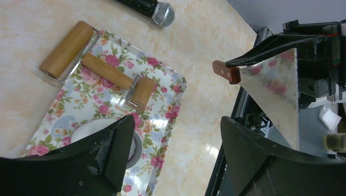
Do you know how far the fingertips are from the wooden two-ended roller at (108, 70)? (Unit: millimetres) 205 millimetres
